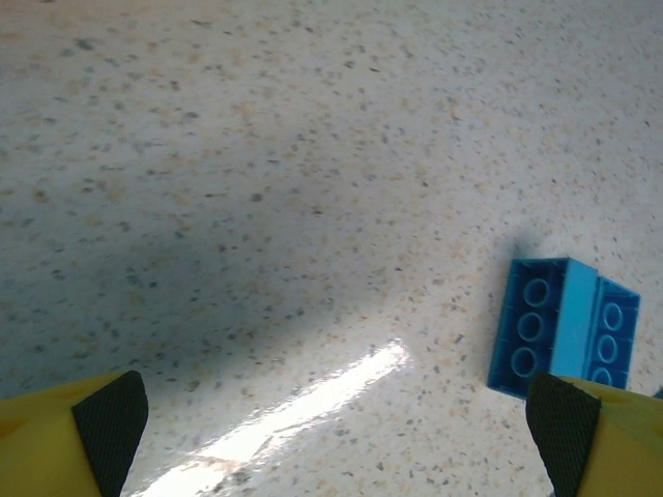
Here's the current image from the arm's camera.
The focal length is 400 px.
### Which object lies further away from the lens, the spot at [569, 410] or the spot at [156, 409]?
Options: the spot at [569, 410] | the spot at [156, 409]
the spot at [156, 409]

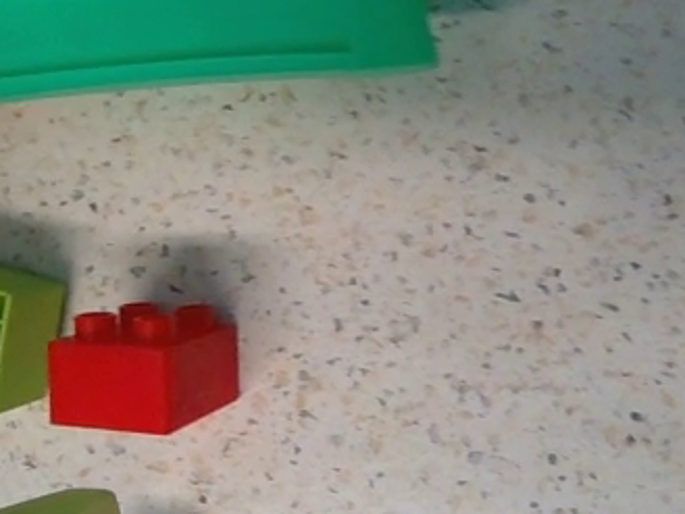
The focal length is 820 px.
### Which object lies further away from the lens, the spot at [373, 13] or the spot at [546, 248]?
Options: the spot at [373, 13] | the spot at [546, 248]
the spot at [546, 248]

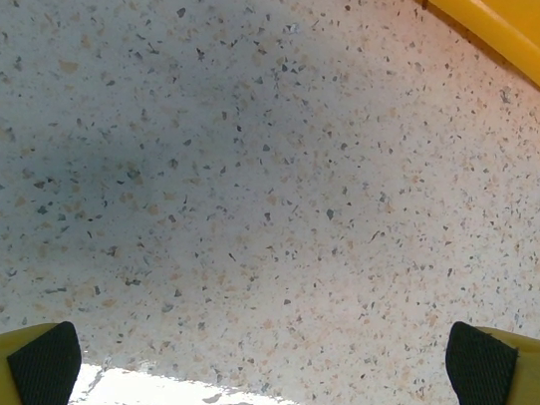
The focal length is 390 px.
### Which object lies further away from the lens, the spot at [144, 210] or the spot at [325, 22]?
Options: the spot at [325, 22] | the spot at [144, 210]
the spot at [325, 22]

